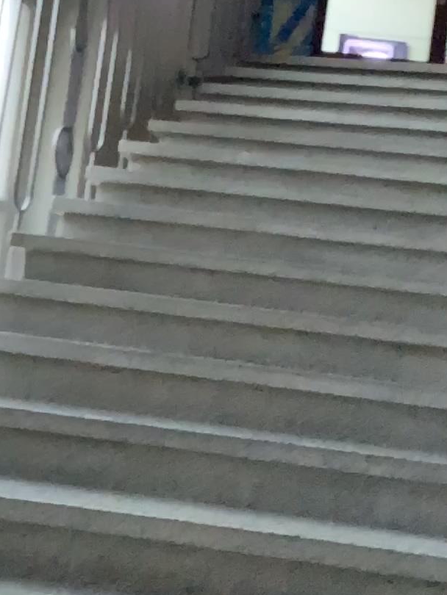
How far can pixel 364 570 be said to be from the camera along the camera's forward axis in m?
2.30

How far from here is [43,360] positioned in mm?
3071

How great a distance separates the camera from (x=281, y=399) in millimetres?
2942

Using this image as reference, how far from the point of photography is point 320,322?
3.34m

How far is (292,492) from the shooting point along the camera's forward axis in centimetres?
258

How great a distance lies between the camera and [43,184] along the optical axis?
4014 millimetres

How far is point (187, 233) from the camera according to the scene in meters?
3.89

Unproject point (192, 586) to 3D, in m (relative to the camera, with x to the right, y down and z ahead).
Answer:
(-0.06, 0.57, 2.31)

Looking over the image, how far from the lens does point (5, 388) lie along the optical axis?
301cm

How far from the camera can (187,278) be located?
140 inches
